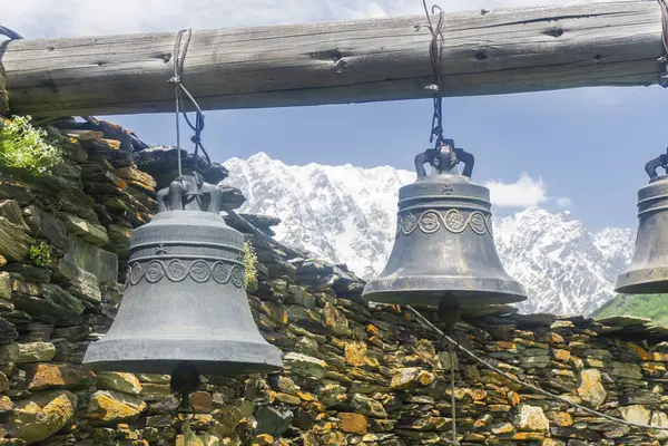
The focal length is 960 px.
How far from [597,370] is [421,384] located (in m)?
1.89

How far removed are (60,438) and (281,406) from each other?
7.42 ft

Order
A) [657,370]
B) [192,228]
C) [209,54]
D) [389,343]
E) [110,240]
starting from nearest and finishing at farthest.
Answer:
[192,228] < [209,54] < [110,240] < [389,343] < [657,370]

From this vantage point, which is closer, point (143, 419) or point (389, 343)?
point (143, 419)

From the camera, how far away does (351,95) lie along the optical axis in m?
3.56

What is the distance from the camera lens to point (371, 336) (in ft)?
23.2

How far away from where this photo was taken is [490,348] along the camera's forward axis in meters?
7.93

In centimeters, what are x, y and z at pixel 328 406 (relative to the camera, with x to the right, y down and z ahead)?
(-3, 126, 659)

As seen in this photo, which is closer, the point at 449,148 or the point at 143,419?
the point at 449,148

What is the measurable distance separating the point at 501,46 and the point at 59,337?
2187mm

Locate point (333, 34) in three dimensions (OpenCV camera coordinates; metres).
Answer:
(0.00, -0.69, 3.52)

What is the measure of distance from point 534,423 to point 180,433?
3853 mm

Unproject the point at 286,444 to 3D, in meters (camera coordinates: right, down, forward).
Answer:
(-0.30, 1.39, 6.03)

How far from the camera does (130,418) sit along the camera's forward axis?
4473 mm

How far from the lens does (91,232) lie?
14.4ft

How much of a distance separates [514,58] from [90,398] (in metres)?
2.33

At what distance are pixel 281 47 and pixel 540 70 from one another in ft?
3.09

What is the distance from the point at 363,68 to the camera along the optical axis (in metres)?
3.47

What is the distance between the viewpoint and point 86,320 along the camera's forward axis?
14.0 ft

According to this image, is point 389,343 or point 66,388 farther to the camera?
point 389,343

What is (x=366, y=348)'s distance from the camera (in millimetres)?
6980

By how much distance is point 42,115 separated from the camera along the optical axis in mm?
3838

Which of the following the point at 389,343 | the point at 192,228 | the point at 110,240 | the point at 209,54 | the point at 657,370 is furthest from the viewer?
the point at 657,370
